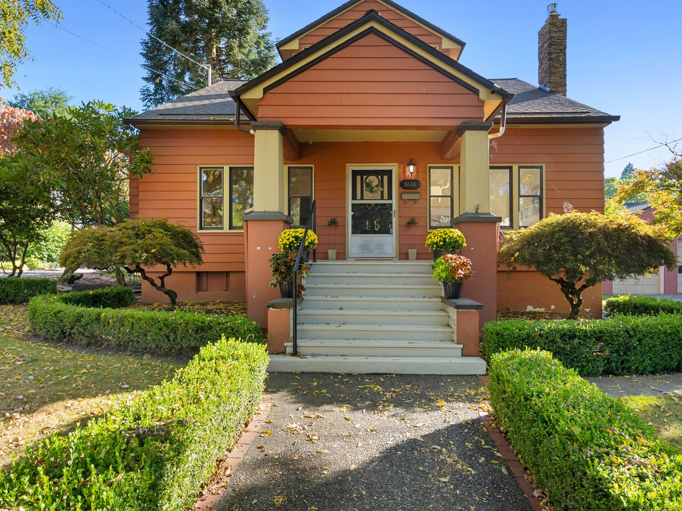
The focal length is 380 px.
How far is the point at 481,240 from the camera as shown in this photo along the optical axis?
677 centimetres

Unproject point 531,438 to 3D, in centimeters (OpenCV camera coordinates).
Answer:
(137, 131, 266)

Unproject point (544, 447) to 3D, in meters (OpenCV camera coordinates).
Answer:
(1.35, 1.27, 2.45)

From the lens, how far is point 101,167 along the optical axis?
940 cm

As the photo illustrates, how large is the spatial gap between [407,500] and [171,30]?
22.6 metres

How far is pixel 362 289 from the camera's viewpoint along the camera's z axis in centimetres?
700

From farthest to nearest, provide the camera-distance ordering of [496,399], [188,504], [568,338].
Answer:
[568,338] → [496,399] → [188,504]

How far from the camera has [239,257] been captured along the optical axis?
984 cm

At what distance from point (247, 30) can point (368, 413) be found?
2148 centimetres

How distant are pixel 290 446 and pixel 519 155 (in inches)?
342

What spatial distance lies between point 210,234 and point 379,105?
17.7ft

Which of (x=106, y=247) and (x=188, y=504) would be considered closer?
(x=188, y=504)

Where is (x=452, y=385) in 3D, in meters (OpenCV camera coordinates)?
(1.44, 1.67, 4.85)

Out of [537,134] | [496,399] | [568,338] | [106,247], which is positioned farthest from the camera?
[537,134]

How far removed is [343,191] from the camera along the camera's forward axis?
9605 mm

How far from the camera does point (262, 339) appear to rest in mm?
6104

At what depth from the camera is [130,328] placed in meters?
5.92

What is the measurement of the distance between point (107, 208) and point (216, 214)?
300 cm

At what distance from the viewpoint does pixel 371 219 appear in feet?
31.5

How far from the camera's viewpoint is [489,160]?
7884mm

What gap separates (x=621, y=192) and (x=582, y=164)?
156 inches

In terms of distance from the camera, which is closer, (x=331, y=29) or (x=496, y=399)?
(x=496, y=399)
